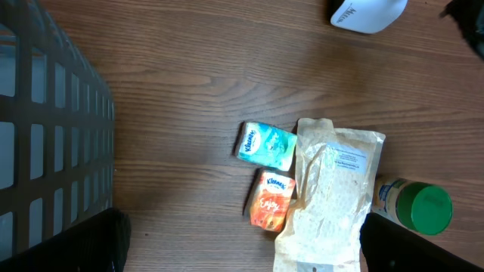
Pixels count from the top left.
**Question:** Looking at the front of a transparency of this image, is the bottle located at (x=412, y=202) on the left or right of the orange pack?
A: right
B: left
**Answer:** A

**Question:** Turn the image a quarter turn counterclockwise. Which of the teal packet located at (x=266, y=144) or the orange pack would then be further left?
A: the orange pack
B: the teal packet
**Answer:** B

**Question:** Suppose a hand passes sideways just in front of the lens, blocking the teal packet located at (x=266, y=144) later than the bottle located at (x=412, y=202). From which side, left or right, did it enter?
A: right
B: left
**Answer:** A

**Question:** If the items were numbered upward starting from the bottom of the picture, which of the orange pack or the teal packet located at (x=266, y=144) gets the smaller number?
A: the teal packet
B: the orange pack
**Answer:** B

